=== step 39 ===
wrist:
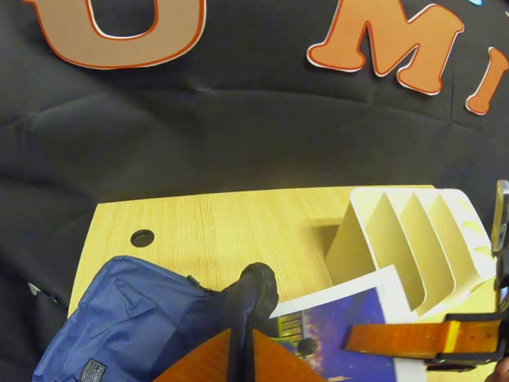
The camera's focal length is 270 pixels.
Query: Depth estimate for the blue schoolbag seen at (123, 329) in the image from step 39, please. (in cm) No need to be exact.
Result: 28 cm
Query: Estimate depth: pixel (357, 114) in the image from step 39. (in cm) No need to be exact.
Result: 52 cm
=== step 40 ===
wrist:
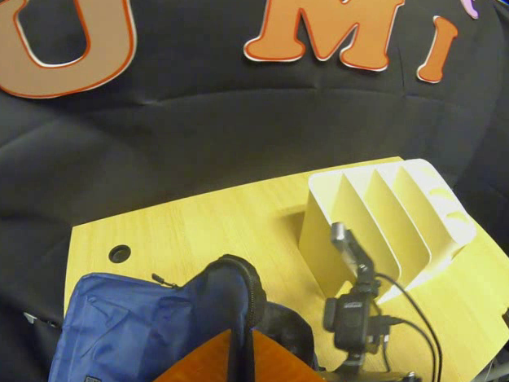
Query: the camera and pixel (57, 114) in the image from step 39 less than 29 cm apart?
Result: no
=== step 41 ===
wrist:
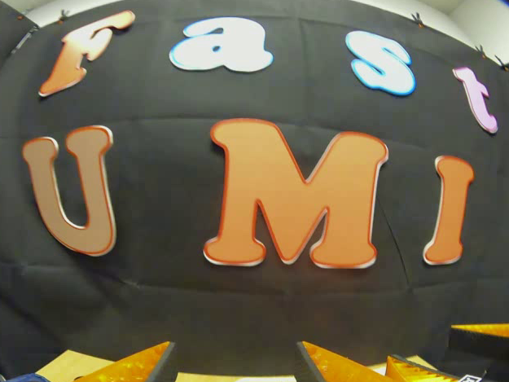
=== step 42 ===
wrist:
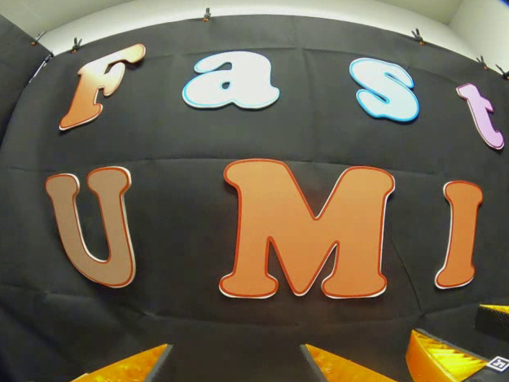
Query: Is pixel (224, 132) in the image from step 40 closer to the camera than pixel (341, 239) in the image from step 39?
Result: no
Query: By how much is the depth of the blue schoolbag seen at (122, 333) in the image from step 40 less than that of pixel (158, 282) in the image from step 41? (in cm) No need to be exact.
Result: 20 cm
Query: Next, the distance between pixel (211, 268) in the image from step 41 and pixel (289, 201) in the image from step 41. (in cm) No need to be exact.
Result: 21 cm
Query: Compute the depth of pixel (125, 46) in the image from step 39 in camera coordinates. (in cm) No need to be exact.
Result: 32 cm
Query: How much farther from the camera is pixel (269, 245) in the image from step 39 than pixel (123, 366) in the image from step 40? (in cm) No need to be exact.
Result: 30 cm
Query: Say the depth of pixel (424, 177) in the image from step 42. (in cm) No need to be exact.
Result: 52 cm
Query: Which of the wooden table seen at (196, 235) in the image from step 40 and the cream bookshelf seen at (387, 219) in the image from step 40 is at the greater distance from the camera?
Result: the wooden table
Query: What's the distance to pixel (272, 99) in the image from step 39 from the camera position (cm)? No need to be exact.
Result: 46 cm
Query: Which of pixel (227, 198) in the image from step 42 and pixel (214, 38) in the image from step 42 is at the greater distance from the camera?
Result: pixel (214, 38) in the image from step 42
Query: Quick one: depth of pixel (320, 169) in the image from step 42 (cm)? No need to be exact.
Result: 52 cm
